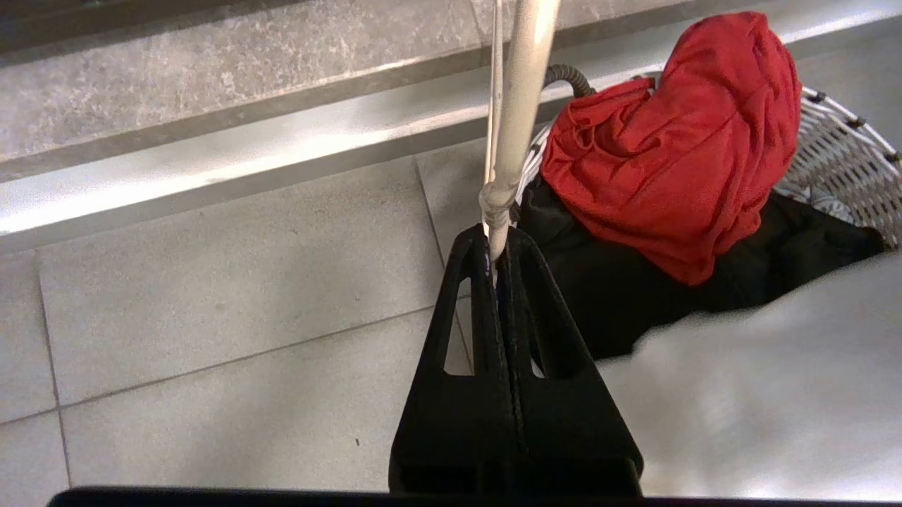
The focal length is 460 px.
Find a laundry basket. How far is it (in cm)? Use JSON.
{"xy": [847, 163], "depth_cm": 41.0}
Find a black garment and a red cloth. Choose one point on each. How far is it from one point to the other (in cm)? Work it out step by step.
Black garment: at (624, 298), depth ~ 37.9 cm
Red cloth: at (668, 159), depth ~ 34.9 cm
Difference across the image ~ 11.1 cm
Depth difference = 37.9 - 34.9 = 3.0 cm
Straight-line distance = sqrt(difference across the image**2 + depth difference**2) = sqrt(11.1**2 + 3.0**2) = 11.5 cm
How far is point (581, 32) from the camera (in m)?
0.477
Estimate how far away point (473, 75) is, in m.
0.568
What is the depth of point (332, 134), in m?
0.624
